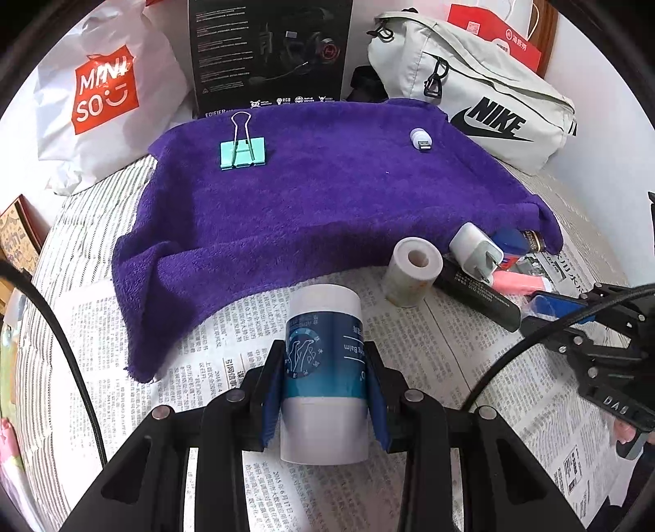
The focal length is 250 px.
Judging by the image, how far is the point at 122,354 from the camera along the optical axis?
0.366 feet

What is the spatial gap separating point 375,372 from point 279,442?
0.196 ft

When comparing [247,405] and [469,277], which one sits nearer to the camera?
[247,405]

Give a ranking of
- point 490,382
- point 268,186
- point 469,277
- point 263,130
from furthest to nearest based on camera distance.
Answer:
point 263,130
point 268,186
point 469,277
point 490,382

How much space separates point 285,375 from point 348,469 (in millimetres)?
58

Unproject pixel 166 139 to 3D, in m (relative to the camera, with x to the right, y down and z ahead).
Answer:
(-0.158, -0.147, 0.186)

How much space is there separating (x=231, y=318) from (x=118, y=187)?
234 mm

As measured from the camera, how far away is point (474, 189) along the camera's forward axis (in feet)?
0.721

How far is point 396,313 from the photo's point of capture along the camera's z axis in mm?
143

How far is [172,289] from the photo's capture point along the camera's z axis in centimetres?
10.9

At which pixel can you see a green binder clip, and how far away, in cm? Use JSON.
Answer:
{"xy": [242, 152], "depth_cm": 19.8}

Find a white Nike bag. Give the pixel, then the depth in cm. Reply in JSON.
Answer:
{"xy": [482, 98], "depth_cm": 22.0}

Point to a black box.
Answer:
(269, 52)

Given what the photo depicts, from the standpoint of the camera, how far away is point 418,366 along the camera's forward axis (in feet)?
0.411

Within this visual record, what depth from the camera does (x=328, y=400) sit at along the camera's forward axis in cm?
8.2

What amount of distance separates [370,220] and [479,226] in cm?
9.2

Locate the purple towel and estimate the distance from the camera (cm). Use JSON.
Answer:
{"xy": [328, 196], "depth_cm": 18.7}

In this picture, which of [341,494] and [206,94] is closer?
[341,494]

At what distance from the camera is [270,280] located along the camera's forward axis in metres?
0.137

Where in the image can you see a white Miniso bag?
[98, 93]

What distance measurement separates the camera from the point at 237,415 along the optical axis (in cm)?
6.6

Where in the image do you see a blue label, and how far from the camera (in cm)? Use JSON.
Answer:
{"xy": [325, 355], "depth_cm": 9.1}

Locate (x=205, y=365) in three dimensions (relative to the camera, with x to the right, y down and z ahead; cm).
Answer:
(-6.3, 4.3, 11.9)
